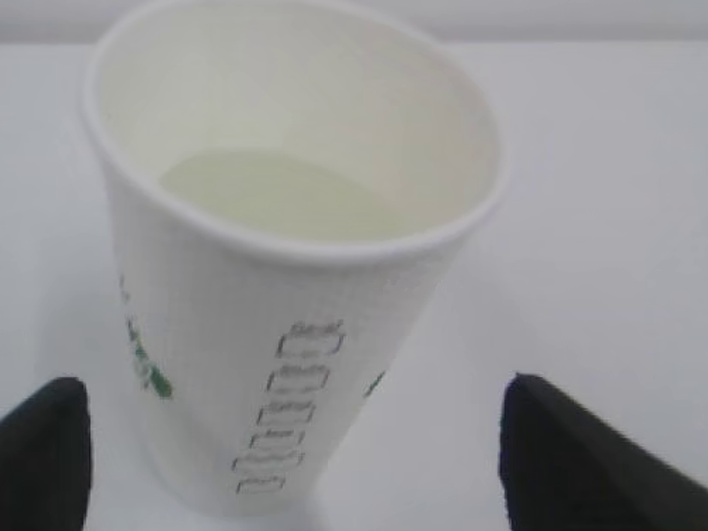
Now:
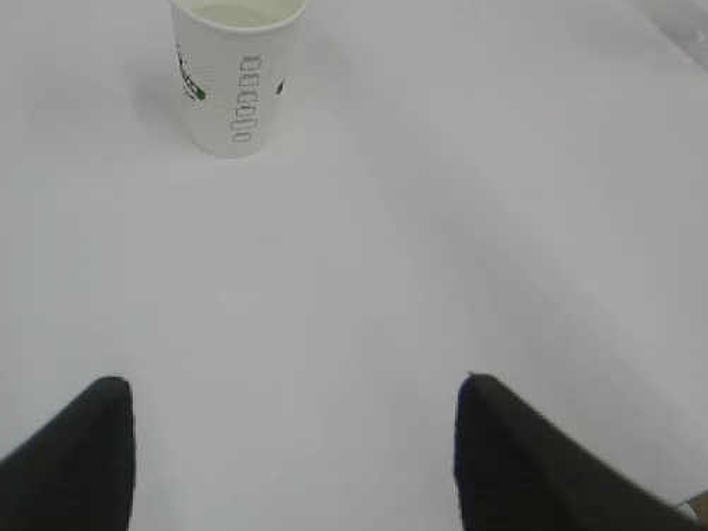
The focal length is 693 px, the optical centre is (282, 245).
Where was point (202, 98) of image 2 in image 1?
[165, 394]
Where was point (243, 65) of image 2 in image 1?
[288, 345]
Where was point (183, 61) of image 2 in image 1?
[126, 298]
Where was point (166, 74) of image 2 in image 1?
[122, 284]
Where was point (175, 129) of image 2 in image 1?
[110, 423]
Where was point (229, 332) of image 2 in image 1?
out of view
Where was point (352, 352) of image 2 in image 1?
out of view
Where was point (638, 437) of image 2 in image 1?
out of view
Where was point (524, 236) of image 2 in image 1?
out of view
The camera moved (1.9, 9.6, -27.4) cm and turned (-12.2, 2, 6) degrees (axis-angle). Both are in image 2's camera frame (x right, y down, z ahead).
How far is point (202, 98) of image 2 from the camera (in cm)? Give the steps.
Same point in image 1: (165, 394)
Lens distortion: small
With the camera's turn undone = (165, 394) rotated by (12.2, -2, -6) degrees = (151, 257)
Parallax in y = 257 - 98 = 159 px
Pixels from centre = 257 - 245 = 12 px
Depth = (focal length × move down - pixels from centre × move ahead) / parallax = (693 × 9.6 - 12 × (-27.4)) / 159 = (6652.8 - (-328.8)) / 159 = 6981.6 / 159 = 43.9 cm
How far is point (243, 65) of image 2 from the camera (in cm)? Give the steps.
Same point in image 1: (288, 345)
Lens distortion: small
With the camera's turn undone = (288, 345) rotated by (12.2, -2, -6) degrees = (266, 197)
Parallax in y = 197 - 65 = 132 px
Pixels from centre = 197 - 245 = -48 px
Depth = (focal length × move down - pixels from centre × move ahead) / parallax = (693 × 9.6 - (-48) × (-27.4)) / 132 = (6652.8 - 1315.2) / 132 = 5337.6 / 132 = 40.4 cm
